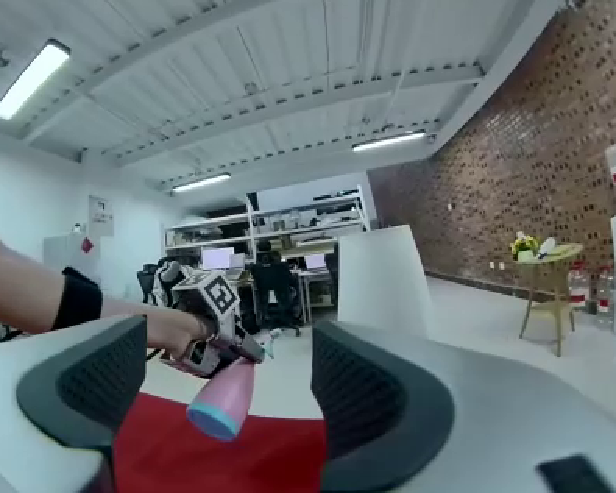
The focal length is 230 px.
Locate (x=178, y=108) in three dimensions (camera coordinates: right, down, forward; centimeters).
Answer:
(-139.7, -156.4, 210.5)

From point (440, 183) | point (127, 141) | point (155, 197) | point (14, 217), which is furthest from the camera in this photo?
point (440, 183)

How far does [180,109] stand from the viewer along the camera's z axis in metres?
2.143

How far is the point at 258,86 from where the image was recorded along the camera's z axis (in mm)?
2142

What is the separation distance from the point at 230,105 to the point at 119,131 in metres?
1.512

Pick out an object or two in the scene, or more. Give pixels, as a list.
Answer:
- spray bottle [222, 398]

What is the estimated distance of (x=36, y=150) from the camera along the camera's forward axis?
1.474 meters

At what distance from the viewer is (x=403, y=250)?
0.347 metres

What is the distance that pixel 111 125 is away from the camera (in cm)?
193.4

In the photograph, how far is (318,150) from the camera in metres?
3.942

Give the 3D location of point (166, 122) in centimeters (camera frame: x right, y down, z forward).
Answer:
(-168.0, -151.9, 228.0)

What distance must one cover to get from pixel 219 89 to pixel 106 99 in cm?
124.6

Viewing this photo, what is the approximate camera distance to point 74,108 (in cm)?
127.2

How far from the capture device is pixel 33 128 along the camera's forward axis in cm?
123.8

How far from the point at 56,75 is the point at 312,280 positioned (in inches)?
158.63

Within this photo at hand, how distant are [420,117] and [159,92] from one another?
3854mm

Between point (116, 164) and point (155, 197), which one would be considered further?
point (155, 197)
